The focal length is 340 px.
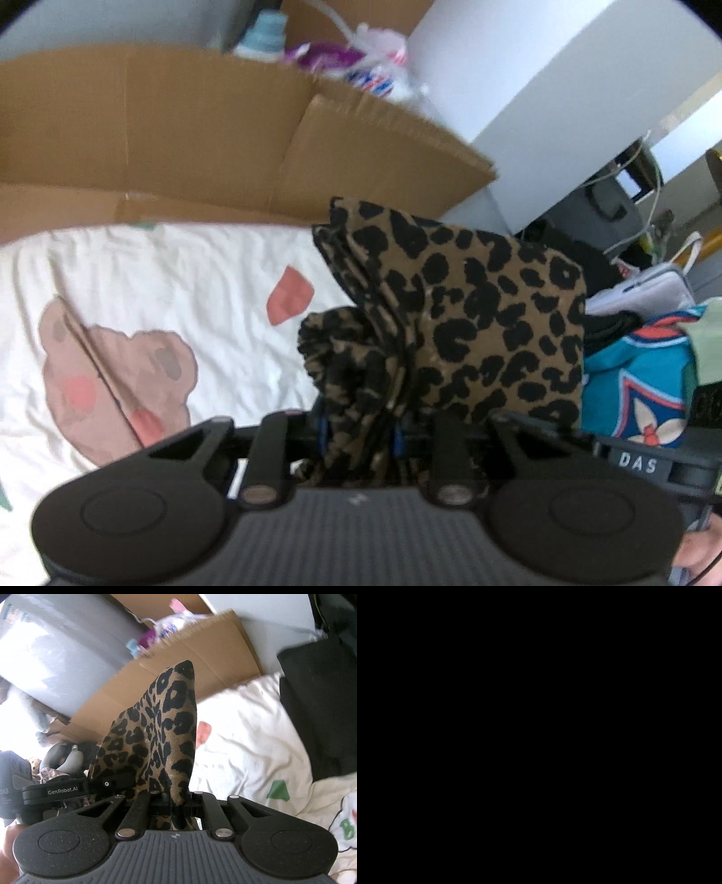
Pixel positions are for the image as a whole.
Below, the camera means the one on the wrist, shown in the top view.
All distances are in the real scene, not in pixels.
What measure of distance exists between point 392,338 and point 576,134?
363 millimetres

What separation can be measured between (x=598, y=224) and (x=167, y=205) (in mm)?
944

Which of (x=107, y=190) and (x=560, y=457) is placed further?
(x=107, y=190)

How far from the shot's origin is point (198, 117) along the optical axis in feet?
0.846

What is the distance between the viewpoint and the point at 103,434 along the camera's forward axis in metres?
0.228

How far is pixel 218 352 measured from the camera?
1.041 feet

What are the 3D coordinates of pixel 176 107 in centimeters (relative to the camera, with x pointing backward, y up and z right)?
(-23.8, 20.9, -17.5)

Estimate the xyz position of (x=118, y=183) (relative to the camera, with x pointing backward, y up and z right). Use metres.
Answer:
(-0.322, 0.182, -0.306)

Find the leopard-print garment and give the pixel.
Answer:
[474,315]

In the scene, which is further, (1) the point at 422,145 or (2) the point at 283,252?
(2) the point at 283,252

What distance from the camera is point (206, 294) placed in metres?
0.334

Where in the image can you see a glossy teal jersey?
[641, 382]

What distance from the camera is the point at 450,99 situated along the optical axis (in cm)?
36.3

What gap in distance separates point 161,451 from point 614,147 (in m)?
0.485

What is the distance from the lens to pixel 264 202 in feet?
1.280

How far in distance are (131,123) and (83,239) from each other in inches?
5.55

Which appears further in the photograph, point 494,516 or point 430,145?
point 430,145

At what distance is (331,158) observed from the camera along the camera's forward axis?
0.320 m

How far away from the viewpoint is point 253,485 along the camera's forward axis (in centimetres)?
6.4

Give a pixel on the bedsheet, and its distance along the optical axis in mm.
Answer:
(181, 271), 329 mm
